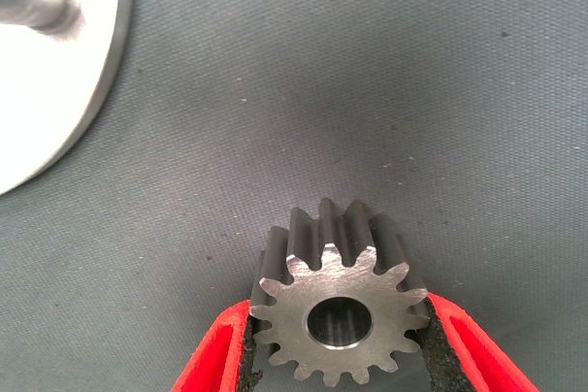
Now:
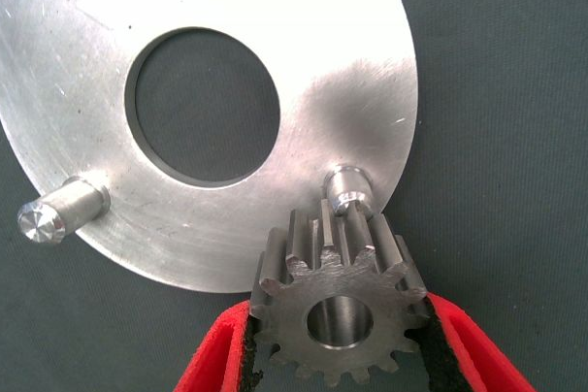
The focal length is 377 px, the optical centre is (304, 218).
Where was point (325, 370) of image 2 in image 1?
on the gripper
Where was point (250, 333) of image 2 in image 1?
on the gripper
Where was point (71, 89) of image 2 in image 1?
out of view
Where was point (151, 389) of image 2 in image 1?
out of view
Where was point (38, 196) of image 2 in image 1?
out of view
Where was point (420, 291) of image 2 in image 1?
on the gripper
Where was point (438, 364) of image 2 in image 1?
on the gripper
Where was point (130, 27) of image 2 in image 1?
out of view
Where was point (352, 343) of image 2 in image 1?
moved
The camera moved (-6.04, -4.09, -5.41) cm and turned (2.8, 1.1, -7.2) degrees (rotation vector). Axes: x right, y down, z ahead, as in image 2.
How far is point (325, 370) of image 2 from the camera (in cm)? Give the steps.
In image 1: it moves with the camera, so can't triangulate
Estimated depth ≈ 9.2 cm
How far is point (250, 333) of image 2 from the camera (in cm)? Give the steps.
In image 1: it moves with the camera, so can't triangulate
Estimated depth ≈ 8.4 cm
